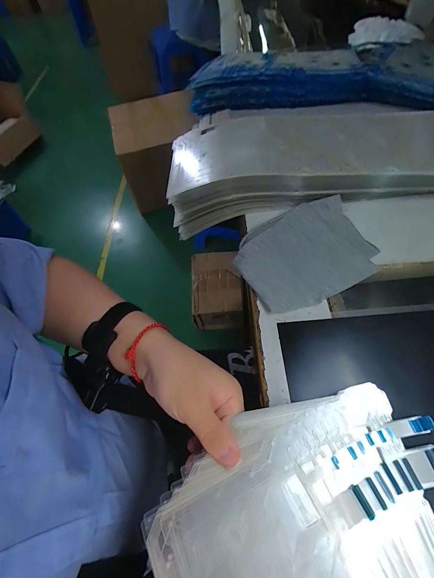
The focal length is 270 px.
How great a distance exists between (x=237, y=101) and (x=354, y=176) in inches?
11.62

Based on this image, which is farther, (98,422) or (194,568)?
(98,422)

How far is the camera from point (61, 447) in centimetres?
24.4

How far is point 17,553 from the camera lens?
0.632ft

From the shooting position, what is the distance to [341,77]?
1.531 ft

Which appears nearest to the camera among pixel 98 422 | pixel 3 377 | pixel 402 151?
pixel 3 377

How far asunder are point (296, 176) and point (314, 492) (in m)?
0.324

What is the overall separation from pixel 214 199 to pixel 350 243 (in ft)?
0.607

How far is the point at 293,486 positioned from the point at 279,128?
411mm

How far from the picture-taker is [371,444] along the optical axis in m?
0.214

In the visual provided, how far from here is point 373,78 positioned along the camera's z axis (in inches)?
18.12

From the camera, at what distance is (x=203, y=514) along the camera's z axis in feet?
0.640

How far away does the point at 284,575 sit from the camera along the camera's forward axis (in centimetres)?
17.7

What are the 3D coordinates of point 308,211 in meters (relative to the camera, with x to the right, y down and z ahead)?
(0.123, -0.104, 0.362)

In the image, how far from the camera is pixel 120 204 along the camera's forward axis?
65.90 inches

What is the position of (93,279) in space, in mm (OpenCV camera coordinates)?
(-151, -11, 331)

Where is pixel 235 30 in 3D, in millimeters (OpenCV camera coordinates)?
(57, -799, 833)

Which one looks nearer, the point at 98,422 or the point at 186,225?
the point at 98,422

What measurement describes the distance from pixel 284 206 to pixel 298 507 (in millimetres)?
328

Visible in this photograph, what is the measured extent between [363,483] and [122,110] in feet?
4.961

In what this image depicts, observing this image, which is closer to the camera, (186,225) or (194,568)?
(194,568)

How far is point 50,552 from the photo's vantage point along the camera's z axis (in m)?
0.205

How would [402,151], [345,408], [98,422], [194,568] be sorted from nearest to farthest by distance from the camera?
1. [194,568]
2. [345,408]
3. [98,422]
4. [402,151]
